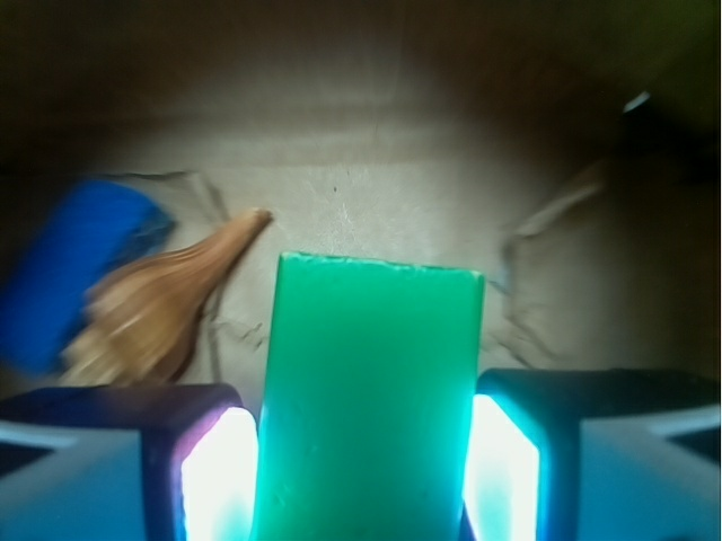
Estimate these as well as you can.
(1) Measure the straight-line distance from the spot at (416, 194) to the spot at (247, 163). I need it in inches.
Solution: 2.5 inches
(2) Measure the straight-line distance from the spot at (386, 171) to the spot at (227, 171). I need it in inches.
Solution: 2.3 inches
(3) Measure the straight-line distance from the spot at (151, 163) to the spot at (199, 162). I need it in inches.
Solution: 0.7 inches
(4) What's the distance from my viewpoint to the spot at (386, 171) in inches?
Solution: 5.4 inches
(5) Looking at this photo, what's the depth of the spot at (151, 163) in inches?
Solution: 5.3 inches
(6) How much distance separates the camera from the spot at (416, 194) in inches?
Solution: 5.4 inches
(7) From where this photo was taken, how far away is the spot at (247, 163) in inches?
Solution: 5.4 inches
